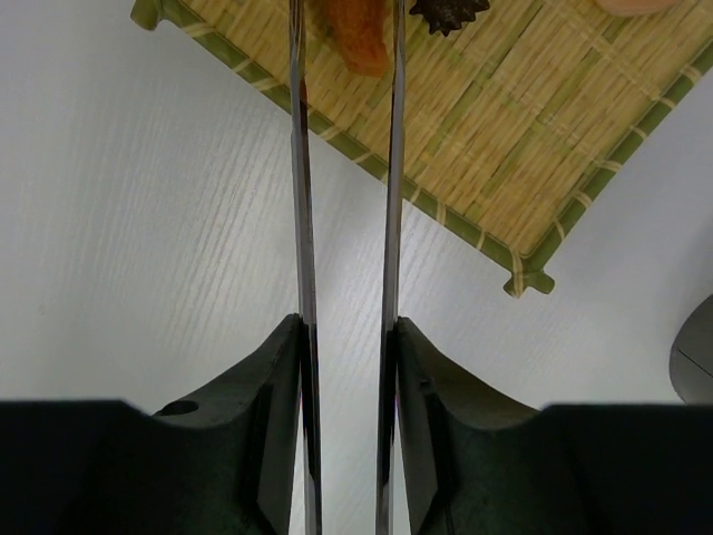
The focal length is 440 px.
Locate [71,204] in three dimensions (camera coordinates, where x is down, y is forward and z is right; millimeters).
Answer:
(-33, 214, -142)

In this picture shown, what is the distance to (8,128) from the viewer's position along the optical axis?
0.654 ft

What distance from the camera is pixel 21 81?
19.2cm

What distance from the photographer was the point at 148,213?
21.6cm

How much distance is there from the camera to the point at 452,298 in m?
0.239

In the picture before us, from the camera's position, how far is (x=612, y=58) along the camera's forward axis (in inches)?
7.57

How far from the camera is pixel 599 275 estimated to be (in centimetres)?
23.7

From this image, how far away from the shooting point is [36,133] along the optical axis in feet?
0.658

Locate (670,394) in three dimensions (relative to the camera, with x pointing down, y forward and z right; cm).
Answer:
(7.7, 26.9, 19.5)

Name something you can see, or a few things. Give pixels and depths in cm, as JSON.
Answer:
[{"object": "yellow woven mat", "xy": [501, 146], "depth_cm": 20.4}]

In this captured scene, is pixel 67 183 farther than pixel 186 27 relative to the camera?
Yes

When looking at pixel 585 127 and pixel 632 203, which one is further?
pixel 632 203

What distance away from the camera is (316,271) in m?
0.230

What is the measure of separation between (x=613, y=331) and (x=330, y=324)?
0.164m

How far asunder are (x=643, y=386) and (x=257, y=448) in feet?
0.901

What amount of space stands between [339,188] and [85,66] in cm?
12.5

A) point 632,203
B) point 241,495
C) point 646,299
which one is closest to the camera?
point 241,495

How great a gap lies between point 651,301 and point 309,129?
211 millimetres
